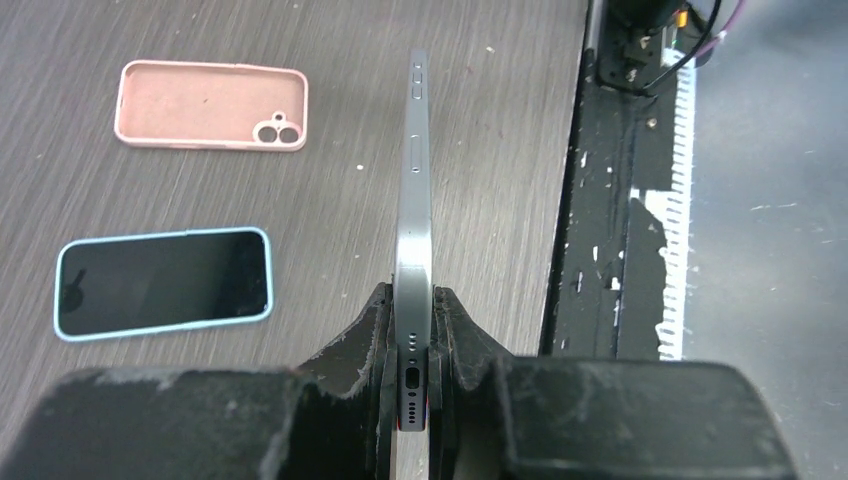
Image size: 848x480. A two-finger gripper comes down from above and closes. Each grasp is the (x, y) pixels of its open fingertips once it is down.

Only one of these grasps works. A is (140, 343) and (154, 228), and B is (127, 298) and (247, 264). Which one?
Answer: A

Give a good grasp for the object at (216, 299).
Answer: [[172, 340], [173, 226]]

